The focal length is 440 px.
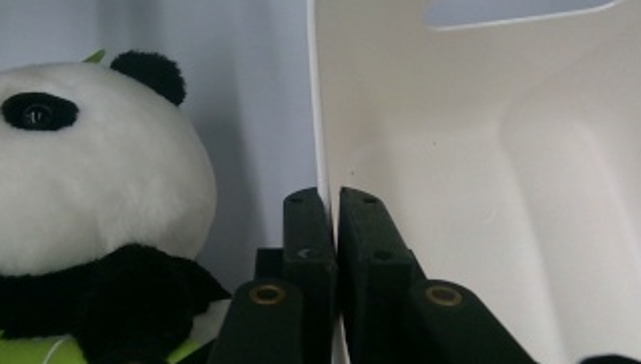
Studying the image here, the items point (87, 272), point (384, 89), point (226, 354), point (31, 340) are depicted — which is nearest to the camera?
point (226, 354)

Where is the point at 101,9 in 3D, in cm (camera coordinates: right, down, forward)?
(-15.2, -12.0, 29.2)

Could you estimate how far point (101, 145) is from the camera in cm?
15.5

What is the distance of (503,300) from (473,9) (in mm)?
186

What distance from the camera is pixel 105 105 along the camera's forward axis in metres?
0.167

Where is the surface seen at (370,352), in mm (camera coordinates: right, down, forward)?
(9, 31, 78)

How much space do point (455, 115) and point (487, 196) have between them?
0.158ft

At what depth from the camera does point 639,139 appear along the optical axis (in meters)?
0.230

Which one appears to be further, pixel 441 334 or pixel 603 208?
pixel 603 208

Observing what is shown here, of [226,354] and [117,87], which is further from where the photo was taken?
[117,87]

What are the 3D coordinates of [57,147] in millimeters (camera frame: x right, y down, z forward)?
(-94, -12, 148)

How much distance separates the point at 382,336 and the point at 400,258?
14 millimetres

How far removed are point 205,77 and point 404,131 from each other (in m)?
0.130

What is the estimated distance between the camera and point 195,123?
268 mm

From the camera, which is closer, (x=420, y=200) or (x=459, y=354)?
(x=459, y=354)

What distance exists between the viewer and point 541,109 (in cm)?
25.1

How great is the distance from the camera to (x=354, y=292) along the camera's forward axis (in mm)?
82

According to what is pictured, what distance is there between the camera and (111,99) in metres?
0.170

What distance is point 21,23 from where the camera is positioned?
28.7cm

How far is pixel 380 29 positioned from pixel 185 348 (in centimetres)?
14.6

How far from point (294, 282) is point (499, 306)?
7.45 inches

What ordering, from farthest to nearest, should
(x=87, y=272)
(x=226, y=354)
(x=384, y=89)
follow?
1. (x=384, y=89)
2. (x=87, y=272)
3. (x=226, y=354)

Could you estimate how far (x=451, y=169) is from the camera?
0.254 meters
